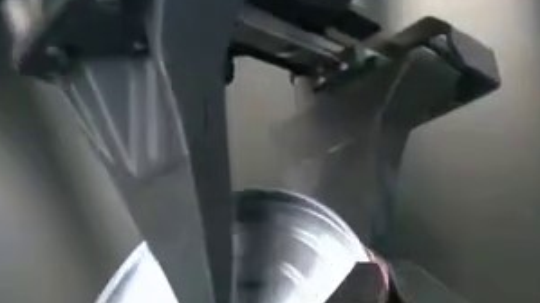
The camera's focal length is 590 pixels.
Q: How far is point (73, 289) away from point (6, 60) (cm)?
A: 18.5 cm
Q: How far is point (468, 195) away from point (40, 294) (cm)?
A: 16.7 cm
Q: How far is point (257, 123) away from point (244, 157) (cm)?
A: 2.5 cm
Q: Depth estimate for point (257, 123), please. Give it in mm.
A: 284 mm
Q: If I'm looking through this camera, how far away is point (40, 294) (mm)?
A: 214 mm
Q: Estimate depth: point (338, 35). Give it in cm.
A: 17.6 cm
